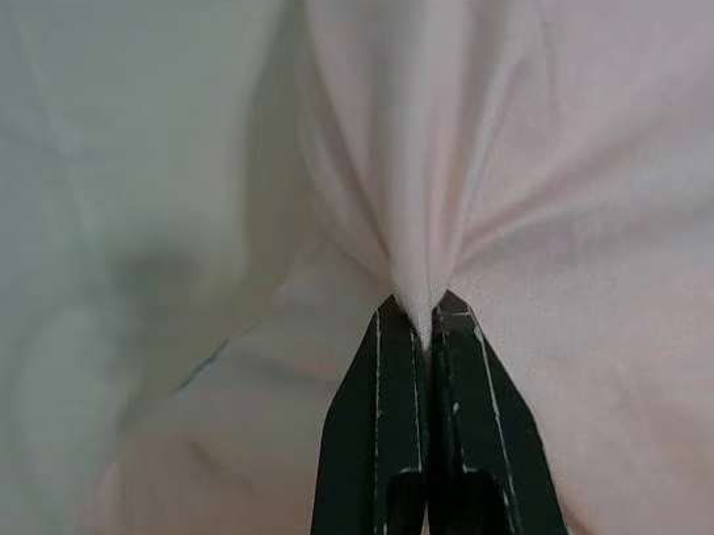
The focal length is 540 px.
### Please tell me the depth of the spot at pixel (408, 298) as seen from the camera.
3.7 in

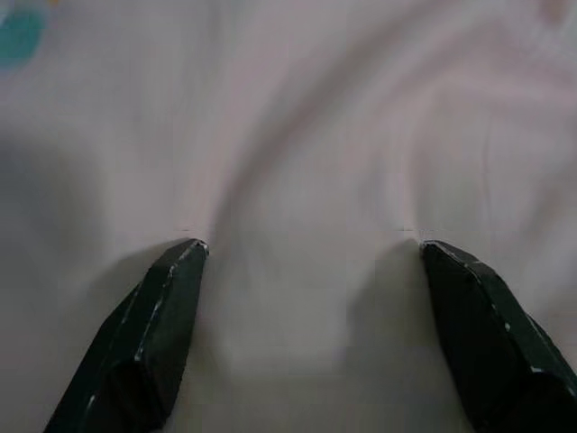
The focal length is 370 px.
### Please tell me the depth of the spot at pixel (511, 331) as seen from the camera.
2.8 in

